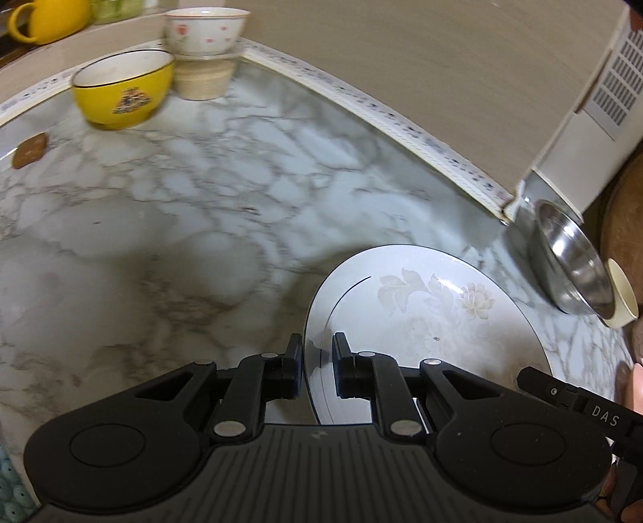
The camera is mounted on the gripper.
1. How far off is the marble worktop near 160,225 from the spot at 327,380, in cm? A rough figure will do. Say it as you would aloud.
Eighteen centimetres.
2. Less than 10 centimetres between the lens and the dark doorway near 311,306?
Not in this picture.
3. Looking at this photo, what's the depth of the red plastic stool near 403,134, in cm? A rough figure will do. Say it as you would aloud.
Red plastic stool not found.
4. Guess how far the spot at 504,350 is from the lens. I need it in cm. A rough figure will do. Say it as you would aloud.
Twenty centimetres.
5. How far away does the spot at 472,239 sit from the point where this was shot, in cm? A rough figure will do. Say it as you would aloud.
Twenty-nine centimetres.
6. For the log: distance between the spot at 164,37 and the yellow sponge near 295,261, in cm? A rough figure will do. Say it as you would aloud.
Not in frame.
